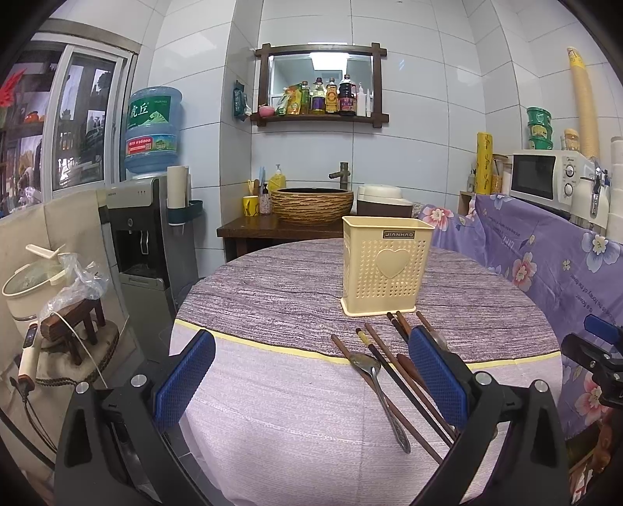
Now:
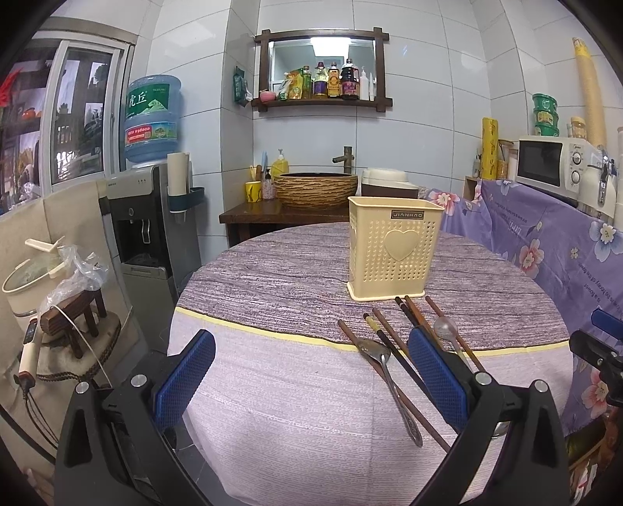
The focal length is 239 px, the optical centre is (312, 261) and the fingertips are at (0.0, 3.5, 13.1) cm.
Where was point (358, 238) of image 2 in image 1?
[351, 256]
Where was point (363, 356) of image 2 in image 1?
[355, 369]
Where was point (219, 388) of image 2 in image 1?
[218, 397]
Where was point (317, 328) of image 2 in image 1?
[312, 342]
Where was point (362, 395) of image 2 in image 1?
[353, 405]
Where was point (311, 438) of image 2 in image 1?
[305, 444]
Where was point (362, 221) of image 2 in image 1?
[355, 241]
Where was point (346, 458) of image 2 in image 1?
[338, 463]
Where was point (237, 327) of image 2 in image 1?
[234, 340]
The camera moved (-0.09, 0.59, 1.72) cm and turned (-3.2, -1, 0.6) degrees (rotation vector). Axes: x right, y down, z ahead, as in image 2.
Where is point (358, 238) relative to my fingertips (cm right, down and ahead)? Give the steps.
In image 1: (351, 256)
Lens distortion: small
With the camera's turn undone = (351, 256) rotated by (3.2, 1, -0.6) degrees = (355, 242)
Disparity in y = 242 − 238 = 4 px, too small to triangulate
Estimated depth ≈ 33.2 cm
Right of the camera ≈ 6.5 cm
Down from the camera ≈ -3.3 cm
Offset = (right, down, depth) − fingertips = (6.5, -3.3, 33.2) − (0.0, 3.5, 13.1) = (6.5, -6.8, 20.1) cm
If I closed now, would that point be between the fingertips? no
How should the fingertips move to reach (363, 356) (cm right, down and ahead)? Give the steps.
In image 1: (355, 369)
Lens distortion: small
With the camera's turn undone = (355, 369) rotated by (3.2, 1, -0.6) degrees = (359, 353)
Disparity in x = 359 − 363 = -4 px, too small to triangulate
Estimated depth ≈ 26.5 cm
Right of the camera ≈ 6.2 cm
Down from the camera ≈ 11.4 cm
Offset = (right, down, depth) − fingertips = (6.2, 11.4, 26.5) − (0.0, 3.5, 13.1) = (6.2, 7.9, 13.4) cm
If I closed now, would that point be between the fingertips? no
